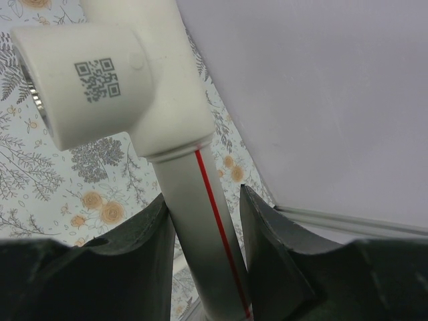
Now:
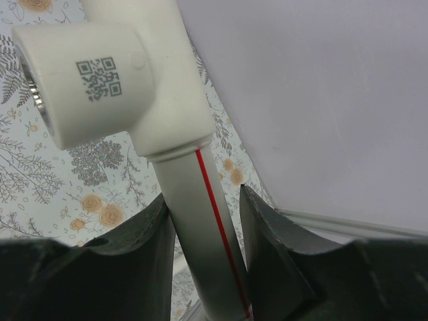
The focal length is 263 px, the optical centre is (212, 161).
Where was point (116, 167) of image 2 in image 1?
[116, 164]
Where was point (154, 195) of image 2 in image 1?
[154, 193]
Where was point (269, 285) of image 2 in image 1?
on the gripper
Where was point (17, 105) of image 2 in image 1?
[17, 102]
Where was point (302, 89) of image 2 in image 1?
[302, 85]
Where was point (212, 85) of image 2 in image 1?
[212, 82]
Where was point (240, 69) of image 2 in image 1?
[240, 66]
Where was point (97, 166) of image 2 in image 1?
[98, 163]
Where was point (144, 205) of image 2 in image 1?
[144, 202]
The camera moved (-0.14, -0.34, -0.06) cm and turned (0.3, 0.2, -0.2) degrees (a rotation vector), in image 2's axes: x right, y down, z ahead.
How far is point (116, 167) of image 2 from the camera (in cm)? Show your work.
Match in image 1: (116, 164)
Lens distortion: small
Corrected for the turn = (116, 164) rotated by (-0.3, -0.2, 0.2) degrees = (115, 165)
Disparity in y = 165 - 167 = -2 px, too small to triangulate
Depth ≈ 46.7 cm
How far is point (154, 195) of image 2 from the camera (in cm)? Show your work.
Match in image 1: (154, 193)
Lens distortion: small
Corrected for the turn = (154, 193) rotated by (-0.3, -0.2, 0.2) degrees = (153, 194)
Disparity in x = 153 - 154 = -1 px, too small to triangulate
Depth ≈ 51.1 cm
